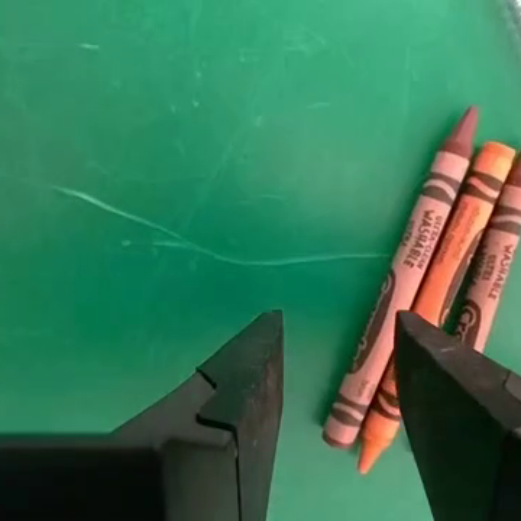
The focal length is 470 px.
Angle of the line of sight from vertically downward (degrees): 11 deg
